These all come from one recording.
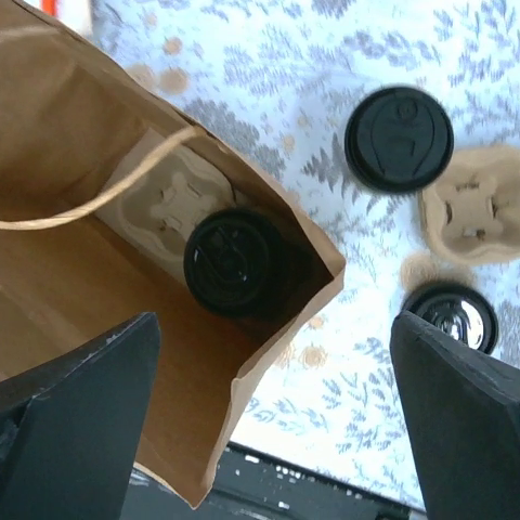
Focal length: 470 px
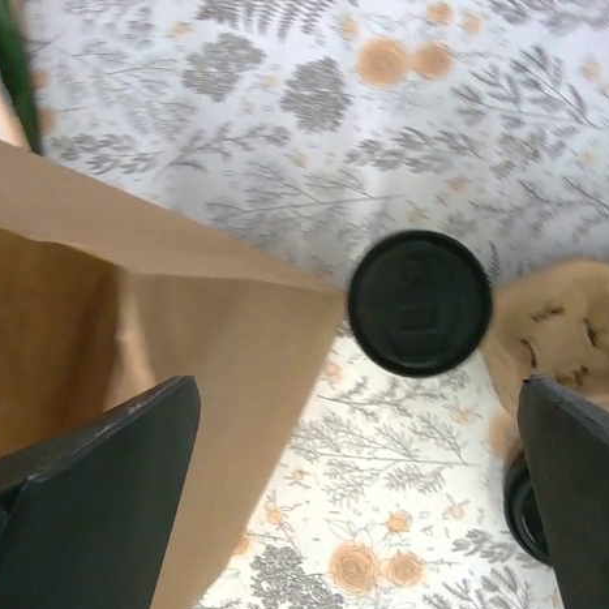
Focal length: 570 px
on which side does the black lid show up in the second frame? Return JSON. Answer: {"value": "right"}
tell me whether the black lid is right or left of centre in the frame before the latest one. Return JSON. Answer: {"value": "right"}
